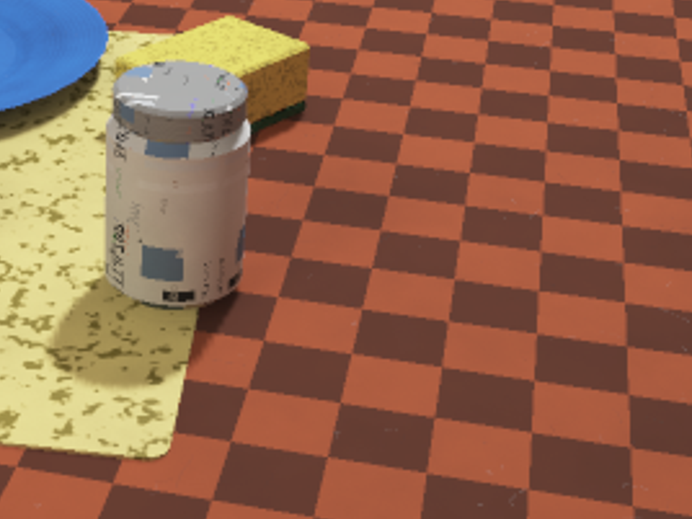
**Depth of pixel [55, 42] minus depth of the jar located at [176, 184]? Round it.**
27 cm

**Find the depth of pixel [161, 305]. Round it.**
72 cm

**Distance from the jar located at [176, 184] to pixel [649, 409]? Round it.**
21 cm

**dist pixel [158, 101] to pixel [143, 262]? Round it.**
7 cm

